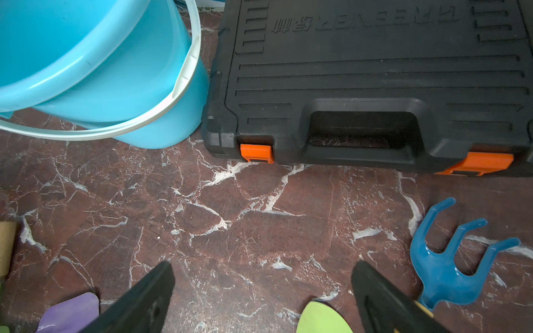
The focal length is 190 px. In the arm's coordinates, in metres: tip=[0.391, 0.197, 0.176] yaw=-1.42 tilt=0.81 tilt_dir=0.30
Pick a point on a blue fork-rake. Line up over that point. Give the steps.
Blue fork-rake: at (454, 287)
Going straight down, the gripper lands at: (281, 247)
Error right in the picture ≈ 0.185 m
Error up in the picture ≈ -0.033 m
Picture right, in the arm's axes = (cos(yaw), sin(yaw)) = (cos(-1.42), sin(-1.42)) = (0.150, -0.989)
Picture up, in the arm's axes = (-sin(yaw), cos(yaw)) = (0.989, 0.150)
Move = error right × picture right + error up × picture up = 0.185 × (0.150, -0.989) + (-0.033) × (0.989, 0.150) = (-0.005, -0.188) m
New position = tip + move = (0.391, 0.197) + (-0.005, -0.188) = (0.386, 0.009) m
Length of the move = √((-0.005)² + (-0.188)²) = 0.188 m
Lined up to begin with (within 0.02 m)? 0.188 ≥ 0.02, so no
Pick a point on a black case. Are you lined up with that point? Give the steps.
Black case: at (400, 78)
Going straight down, the gripper lands at: (281, 247)
Error right in the picture ≈ 0.134 m
Error up in the picture ≈ 0.161 m
Picture right, in the arm's axes = (cos(yaw), sin(yaw)) = (cos(-1.42), sin(-1.42)) = (0.150, -0.989)
Picture up, in the arm's axes = (-sin(yaw), cos(yaw)) = (0.989, 0.150)
Move = error right × picture right + error up × picture up = 0.134 × (0.150, -0.989) + 0.161 × (0.989, 0.150) = (0.179, -0.108) m
New position = tip + move = (0.391, 0.197) + (0.179, -0.108) = (0.570, 0.089) m
Length of the move = √(0.179² + (-0.108)²) = 0.209 m
Lined up (within 0.02 m)? 0.209 ≥ 0.02, so no
